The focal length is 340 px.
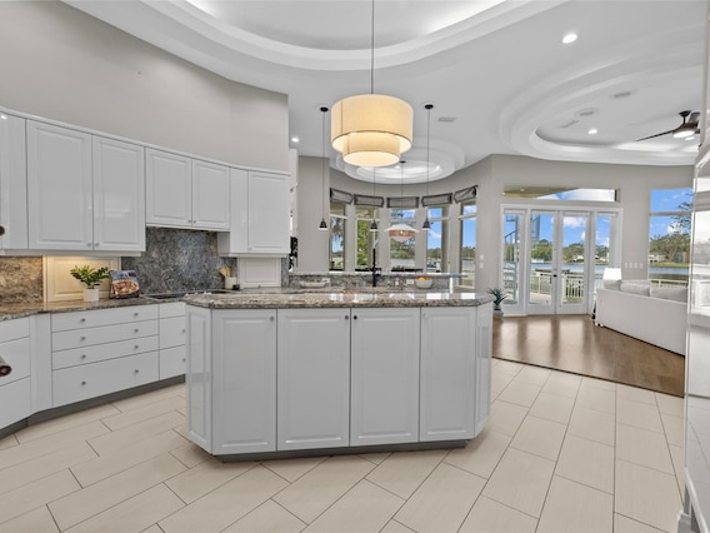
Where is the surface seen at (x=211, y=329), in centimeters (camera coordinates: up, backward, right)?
(-37, -205, -85)

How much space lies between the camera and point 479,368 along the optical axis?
225 centimetres

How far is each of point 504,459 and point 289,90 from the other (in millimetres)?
4741

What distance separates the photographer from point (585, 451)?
7.48 ft

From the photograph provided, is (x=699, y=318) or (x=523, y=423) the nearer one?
(x=699, y=318)

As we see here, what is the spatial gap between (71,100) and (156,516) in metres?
3.54

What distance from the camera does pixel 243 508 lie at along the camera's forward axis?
1782 mm

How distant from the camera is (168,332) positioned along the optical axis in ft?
11.2

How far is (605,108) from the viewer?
206 inches

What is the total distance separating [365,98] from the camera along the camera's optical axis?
2544 millimetres

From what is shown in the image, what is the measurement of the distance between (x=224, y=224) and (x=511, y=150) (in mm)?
5886

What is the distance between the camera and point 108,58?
3.44 metres

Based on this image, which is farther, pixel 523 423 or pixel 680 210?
pixel 680 210

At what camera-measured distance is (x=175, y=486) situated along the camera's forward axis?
1.97m

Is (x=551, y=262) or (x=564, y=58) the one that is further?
(x=551, y=262)

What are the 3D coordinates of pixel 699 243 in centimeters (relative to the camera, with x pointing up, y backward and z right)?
(9, -127, 133)

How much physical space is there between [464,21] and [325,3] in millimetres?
1395

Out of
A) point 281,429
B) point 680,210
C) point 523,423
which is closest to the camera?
point 281,429

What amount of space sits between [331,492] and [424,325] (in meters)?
1.07

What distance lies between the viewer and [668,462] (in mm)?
2149

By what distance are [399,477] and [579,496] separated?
100cm

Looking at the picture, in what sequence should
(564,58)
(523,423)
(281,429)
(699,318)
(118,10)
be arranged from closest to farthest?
(699,318), (281,429), (523,423), (118,10), (564,58)

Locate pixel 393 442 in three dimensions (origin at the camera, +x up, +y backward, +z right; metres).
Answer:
(-1.13, -2.18, 0.25)
